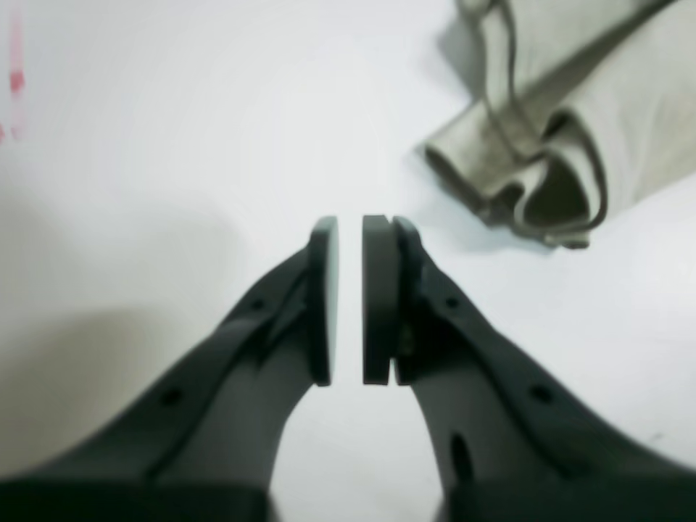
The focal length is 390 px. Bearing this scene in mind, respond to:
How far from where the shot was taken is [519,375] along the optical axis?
65 millimetres

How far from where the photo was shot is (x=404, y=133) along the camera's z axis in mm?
260

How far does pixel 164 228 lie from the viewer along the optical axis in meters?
0.268

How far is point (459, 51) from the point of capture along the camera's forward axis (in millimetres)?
263

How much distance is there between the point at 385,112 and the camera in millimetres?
264

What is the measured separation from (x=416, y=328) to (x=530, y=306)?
0.162 meters

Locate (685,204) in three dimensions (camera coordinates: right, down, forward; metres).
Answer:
(0.199, -0.034, 0.224)

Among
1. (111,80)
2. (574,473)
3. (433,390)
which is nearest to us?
(574,473)

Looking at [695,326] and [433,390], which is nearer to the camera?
[433,390]

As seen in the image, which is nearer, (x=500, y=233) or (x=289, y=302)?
(x=289, y=302)

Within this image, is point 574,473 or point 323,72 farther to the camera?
point 323,72

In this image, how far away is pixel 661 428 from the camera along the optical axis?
0.673ft

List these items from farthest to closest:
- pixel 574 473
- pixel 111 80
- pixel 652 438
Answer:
pixel 111 80 → pixel 652 438 → pixel 574 473

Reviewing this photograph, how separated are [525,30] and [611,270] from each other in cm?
16.4

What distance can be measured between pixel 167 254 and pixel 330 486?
0.583ft

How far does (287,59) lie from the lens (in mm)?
281

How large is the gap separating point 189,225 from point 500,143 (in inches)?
8.17

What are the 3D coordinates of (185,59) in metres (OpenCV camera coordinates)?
(-0.118, -0.148, 0.292)

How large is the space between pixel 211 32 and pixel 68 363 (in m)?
0.249

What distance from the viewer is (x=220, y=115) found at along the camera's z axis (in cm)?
28.0

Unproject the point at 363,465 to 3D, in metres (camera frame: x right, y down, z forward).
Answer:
(0.009, 0.118, 0.224)

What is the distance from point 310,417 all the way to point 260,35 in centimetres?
26.5

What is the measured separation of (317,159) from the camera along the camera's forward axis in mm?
265
